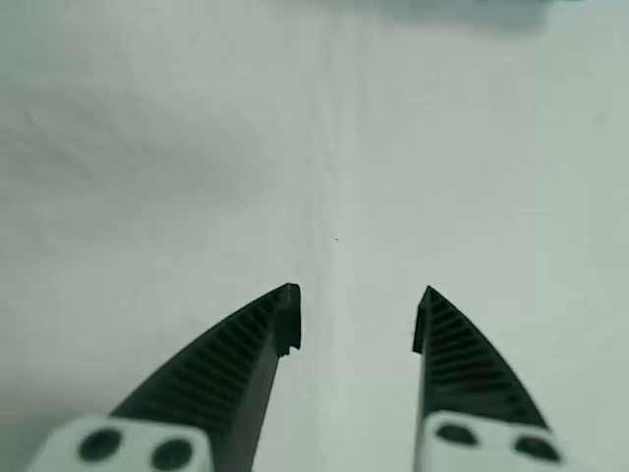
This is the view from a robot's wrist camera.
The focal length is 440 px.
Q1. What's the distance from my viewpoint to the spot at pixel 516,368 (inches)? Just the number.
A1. 9.0

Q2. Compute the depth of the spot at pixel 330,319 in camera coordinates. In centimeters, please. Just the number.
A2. 21.9

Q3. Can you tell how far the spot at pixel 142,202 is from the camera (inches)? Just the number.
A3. 8.0

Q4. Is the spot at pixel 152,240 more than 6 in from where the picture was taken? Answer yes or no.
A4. yes

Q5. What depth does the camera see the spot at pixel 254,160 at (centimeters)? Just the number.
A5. 20.5

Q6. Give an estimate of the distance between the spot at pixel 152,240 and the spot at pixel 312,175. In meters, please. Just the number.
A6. 0.080

